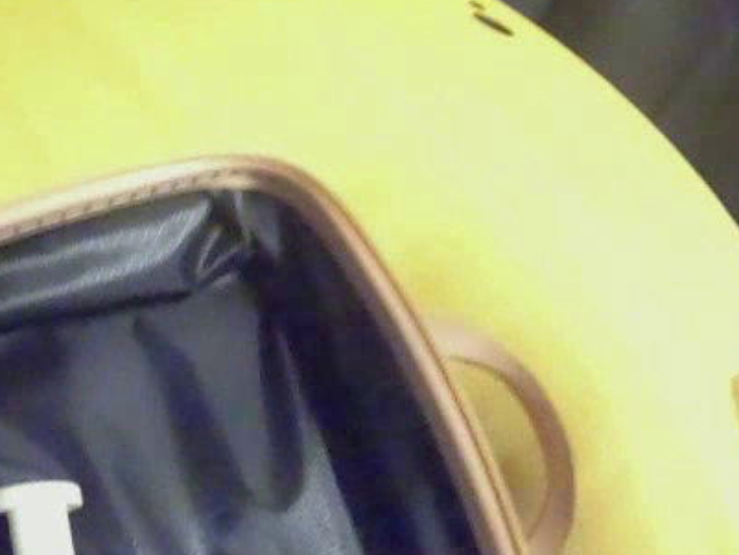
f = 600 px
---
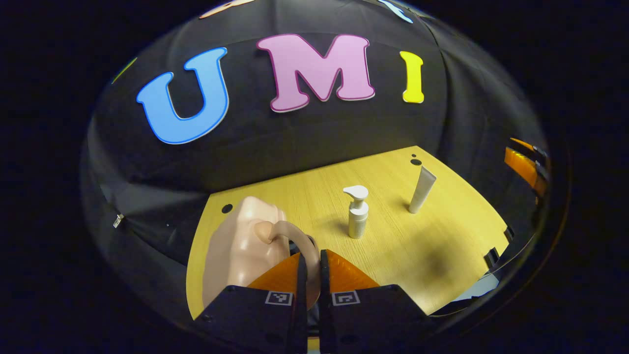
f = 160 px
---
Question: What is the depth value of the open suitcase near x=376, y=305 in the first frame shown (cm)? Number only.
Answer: 23.1

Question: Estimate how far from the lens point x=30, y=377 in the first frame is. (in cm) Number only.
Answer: 21.2

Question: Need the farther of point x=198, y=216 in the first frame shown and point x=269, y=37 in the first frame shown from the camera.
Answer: point x=269, y=37 in the first frame shown

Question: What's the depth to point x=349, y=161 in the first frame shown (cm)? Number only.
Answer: 38.6

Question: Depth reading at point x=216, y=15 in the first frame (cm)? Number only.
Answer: 44.3

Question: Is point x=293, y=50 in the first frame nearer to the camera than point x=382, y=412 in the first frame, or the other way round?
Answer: point x=382, y=412 in the first frame

